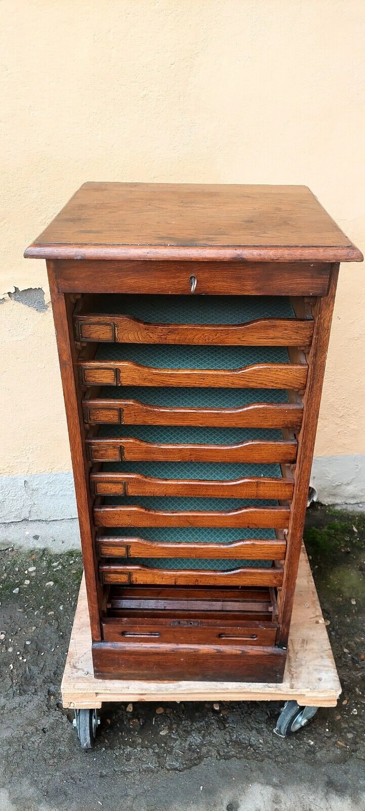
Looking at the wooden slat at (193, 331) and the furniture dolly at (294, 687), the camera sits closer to the wooden slat.
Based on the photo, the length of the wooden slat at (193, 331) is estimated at 40.6 cm.
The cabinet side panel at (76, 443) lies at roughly 145.2 cm from the camera.
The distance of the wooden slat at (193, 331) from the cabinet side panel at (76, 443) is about 30.5 cm.
